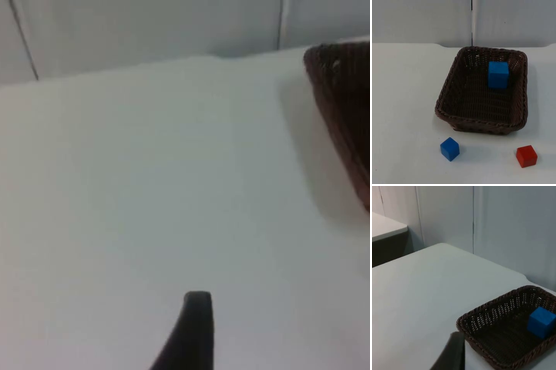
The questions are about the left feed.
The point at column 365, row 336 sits 42 cm from the camera.
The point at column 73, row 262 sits 50 cm from the camera.
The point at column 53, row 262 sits 50 cm from the camera.
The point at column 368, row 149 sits 58 cm from the camera.
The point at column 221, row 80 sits 73 cm from the camera.
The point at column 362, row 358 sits 41 cm from the camera.
